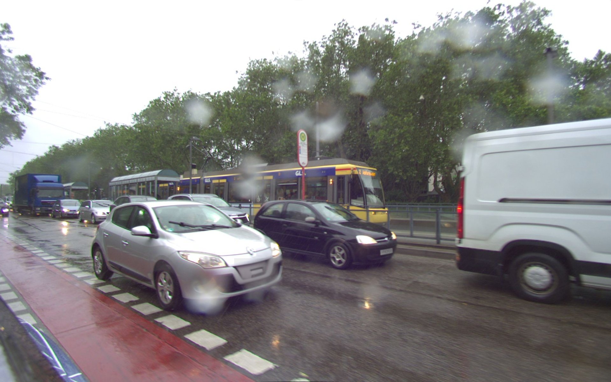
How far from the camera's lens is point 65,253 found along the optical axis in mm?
9339

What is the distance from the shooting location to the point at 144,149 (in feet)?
181

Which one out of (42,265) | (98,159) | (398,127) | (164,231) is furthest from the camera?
(98,159)

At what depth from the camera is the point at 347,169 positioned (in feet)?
46.2

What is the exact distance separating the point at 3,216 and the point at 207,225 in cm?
3518

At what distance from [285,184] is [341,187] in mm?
3458

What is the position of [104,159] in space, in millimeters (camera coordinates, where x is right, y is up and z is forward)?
(-47859, 7160, 77497)

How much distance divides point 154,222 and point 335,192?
10.1 metres

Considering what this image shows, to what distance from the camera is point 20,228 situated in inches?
720

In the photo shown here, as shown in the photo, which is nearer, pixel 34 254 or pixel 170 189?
pixel 34 254

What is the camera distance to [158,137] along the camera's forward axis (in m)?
54.8

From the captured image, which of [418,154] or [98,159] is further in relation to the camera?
[98,159]

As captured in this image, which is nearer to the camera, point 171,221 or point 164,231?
point 164,231

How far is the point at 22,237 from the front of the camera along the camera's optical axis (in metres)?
13.8

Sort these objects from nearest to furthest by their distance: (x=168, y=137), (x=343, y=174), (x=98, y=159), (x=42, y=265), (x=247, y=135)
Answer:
(x=42, y=265)
(x=343, y=174)
(x=247, y=135)
(x=168, y=137)
(x=98, y=159)

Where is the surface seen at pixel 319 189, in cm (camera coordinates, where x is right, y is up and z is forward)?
(87, 1, 1477)

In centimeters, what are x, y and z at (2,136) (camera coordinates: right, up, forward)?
(-2925, 512, 3111)

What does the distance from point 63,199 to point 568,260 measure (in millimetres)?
36047

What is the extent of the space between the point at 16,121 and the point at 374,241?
40.9m

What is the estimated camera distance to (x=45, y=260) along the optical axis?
8287mm

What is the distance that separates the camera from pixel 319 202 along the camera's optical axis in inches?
615

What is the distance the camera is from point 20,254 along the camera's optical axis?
9.31 metres

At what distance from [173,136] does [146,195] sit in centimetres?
3261
